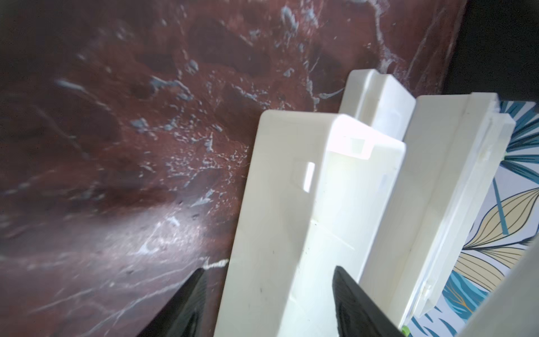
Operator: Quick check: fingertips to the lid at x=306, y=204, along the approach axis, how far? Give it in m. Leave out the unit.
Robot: 0.013
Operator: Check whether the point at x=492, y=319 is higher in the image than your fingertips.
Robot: no
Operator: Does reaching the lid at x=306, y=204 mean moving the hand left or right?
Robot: right
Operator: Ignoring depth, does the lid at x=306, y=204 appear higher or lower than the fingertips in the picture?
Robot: higher
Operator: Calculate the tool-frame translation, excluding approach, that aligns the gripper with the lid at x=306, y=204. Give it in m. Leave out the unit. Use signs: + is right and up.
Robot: 0.018, 0.031
